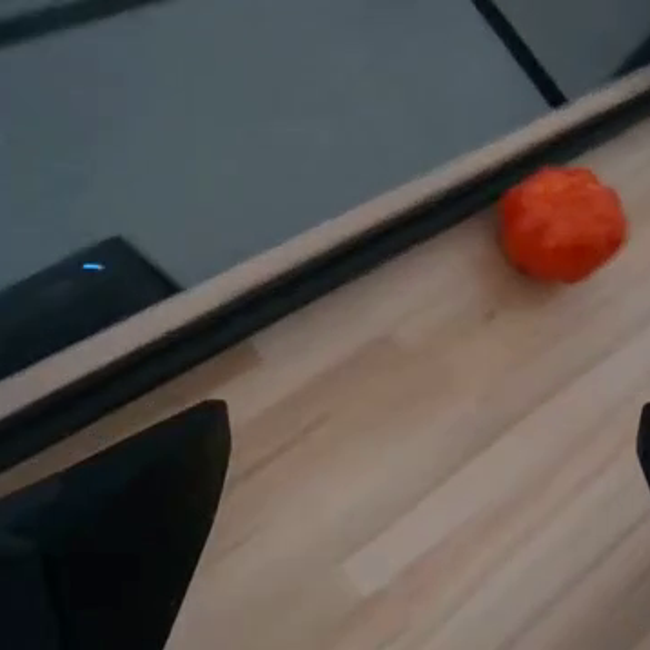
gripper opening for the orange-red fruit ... 7.4 cm.
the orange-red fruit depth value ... 35.6 cm.
